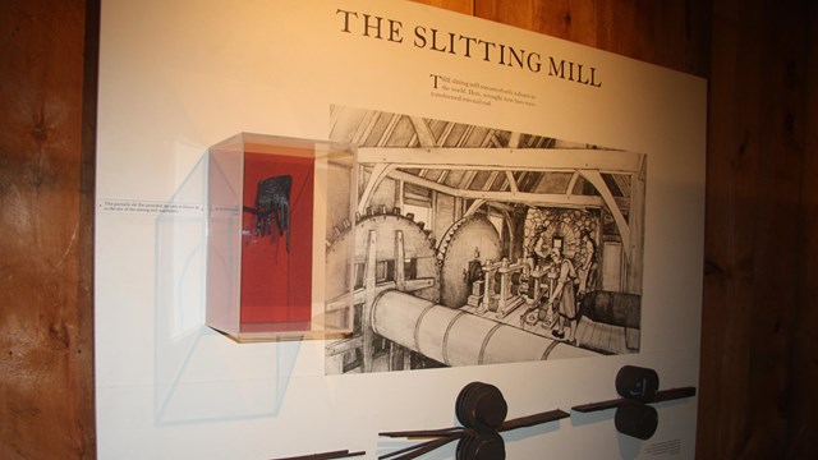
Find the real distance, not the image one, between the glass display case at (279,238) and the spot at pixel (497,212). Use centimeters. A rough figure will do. Best guess: 70 cm.
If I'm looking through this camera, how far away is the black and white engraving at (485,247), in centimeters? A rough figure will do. I'd say 191 cm.
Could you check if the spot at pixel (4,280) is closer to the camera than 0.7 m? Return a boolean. False
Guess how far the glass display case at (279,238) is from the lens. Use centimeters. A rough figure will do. Somewhere near 146 cm.
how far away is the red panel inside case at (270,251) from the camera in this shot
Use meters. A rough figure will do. Close to 1.45 m.
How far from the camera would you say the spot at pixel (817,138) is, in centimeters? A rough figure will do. 266 cm.
